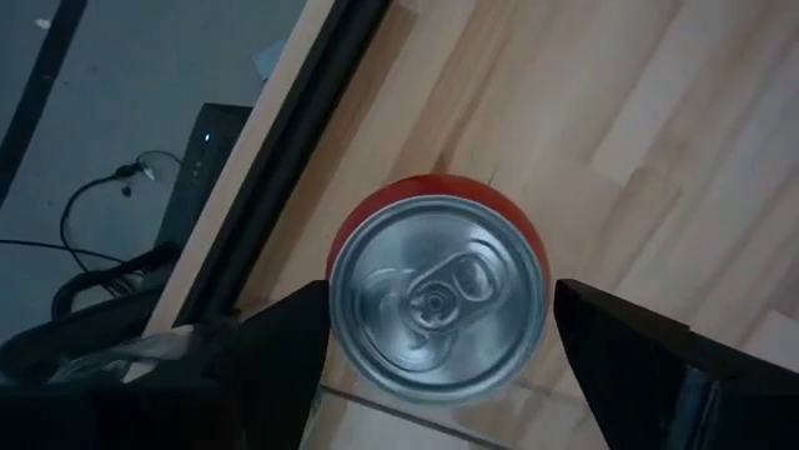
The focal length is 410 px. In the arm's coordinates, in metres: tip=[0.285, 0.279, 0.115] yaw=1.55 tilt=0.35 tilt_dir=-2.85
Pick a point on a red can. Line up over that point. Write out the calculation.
Red can: at (436, 290)
Where the gripper would land: (439, 299)
Error right in the picture ≈ 0.000 m
Error up in the picture ≈ 0.004 m
Picture right, in the arm's axes = (cos(yaw), sin(yaw)) = (cos(1.55), sin(1.55)) = (0.021, 1.000)
Picture up, in the arm's axes = (-sin(yaw), cos(yaw)) = (-1.000, 0.021)
Move = error right · picture right + error up · picture up = 0.000 · (0.021, 1.000) + 0.004 · (-1.000, 0.021) = (-0.004, 0.000) m
New position = tip + move = (0.285, 0.279) + (-0.004, 0.000) = (0.281, 0.279) m
Length of the move = √((-0.004)² + 0.000²) = 0.004 m
Lined up before the move (within 0.02 m)? 0.004 < 0.02, so yes
